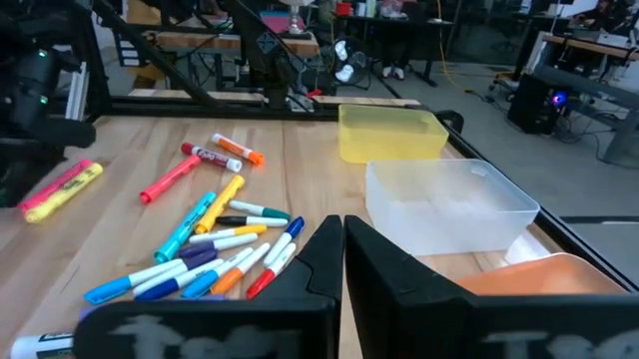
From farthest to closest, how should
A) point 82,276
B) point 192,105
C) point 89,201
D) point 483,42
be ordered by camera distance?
point 483,42 > point 192,105 > point 89,201 > point 82,276

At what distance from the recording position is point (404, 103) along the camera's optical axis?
877 millimetres

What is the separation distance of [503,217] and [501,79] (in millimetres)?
4618

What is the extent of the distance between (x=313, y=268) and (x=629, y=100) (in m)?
3.56

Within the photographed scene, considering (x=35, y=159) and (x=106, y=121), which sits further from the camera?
(x=106, y=121)

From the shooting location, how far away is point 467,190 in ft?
1.60

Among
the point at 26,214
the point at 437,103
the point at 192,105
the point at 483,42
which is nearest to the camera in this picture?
the point at 26,214

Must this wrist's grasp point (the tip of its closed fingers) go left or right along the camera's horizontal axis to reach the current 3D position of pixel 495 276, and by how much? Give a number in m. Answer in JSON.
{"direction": "right", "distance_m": 0.149}

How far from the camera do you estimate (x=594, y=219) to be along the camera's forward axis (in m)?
1.97

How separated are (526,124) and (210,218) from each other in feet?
11.74

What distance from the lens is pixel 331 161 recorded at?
57.7 centimetres

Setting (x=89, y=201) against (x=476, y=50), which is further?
(x=476, y=50)

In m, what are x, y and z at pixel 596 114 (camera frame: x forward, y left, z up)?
(2.989, -2.604, 0.587)

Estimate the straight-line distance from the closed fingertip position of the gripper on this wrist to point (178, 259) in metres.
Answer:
0.29

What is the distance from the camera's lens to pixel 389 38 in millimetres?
4177

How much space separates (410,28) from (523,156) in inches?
90.19

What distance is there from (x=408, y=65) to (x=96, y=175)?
4798mm

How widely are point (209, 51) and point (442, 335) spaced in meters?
1.70

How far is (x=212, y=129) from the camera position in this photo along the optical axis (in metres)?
0.65

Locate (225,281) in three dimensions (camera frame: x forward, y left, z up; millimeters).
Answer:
(320, 91, -103)

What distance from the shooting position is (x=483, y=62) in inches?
188.34

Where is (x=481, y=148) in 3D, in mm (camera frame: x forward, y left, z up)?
(2794, -1425, 253)

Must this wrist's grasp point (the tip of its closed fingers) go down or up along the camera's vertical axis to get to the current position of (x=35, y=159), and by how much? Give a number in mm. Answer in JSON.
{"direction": "up", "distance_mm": 40}

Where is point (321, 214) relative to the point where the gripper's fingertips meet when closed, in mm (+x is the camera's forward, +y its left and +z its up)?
(332, 4, -32)

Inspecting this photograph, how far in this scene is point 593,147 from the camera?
302.4cm

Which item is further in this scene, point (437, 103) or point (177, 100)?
point (437, 103)

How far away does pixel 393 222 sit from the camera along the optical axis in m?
0.37
